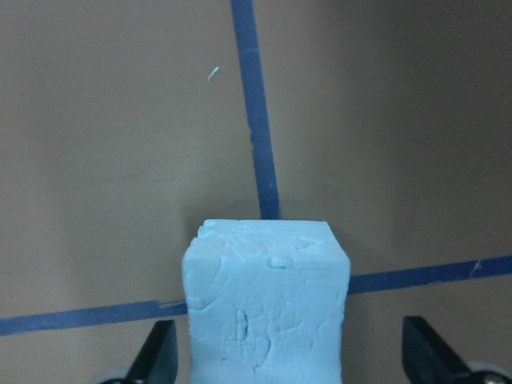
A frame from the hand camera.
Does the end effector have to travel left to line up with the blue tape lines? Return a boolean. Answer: True
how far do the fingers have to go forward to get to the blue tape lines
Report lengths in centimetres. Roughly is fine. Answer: Ignoring sideways offset, the blue tape lines are ahead of the fingertips along the gripper's pointing direction by 3 cm.
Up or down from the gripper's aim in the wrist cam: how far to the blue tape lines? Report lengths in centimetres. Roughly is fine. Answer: Viewed through the wrist-mounted camera, the blue tape lines are displaced vertically from the gripper's boresight by 9 cm up.
